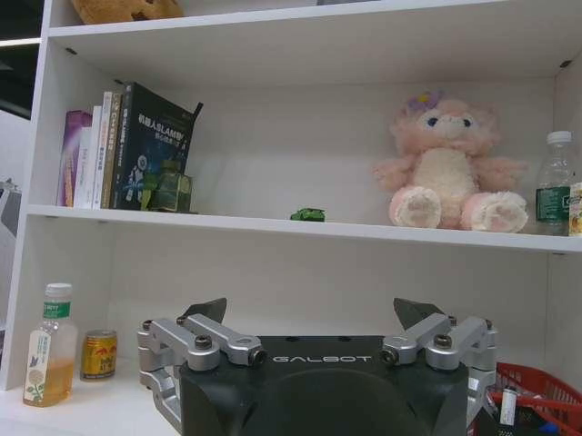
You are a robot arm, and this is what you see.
Need depth of the surface at (x=426, y=33) from the camera. (Unit: mm)
Approx. 580 mm.
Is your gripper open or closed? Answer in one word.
Open
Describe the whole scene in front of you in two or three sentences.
A white shelving unit fills the view, with books, a small green item, a pink plush toy and a bottle with a green label on the upper shelf. Below, a bottle of amber liquid and a gold can stand on the left, and a red basket holding some items sits on the right. My gripper is in the foreground at the bottom.
How far from the camera would you say the surface at (x=311, y=255) is? (Unit: mm)
Approx. 779 mm.
Say the depth of the tiny green toy at pixel (x=308, y=215). (Unit: mm)
Approx. 567 mm.
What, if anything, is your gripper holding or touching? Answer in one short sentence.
My gripper isn't holding or touching anything.
how far away is the pink plush at pixel (x=450, y=163) from the camera in this shot
(Unit: mm)
Approx. 599 mm.
